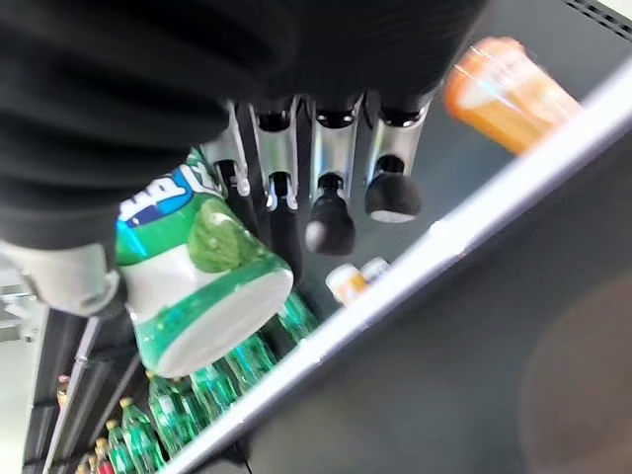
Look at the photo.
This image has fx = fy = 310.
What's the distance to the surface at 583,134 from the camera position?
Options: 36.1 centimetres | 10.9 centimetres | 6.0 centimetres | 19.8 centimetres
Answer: 19.8 centimetres
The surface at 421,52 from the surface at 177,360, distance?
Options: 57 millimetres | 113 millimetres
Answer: 113 millimetres
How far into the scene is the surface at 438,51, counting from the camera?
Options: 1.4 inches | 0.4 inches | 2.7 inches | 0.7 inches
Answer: 2.7 inches
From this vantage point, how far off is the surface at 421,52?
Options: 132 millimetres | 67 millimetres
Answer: 67 millimetres
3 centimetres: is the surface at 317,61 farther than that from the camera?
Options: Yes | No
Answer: Yes
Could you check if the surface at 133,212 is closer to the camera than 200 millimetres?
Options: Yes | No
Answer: Yes
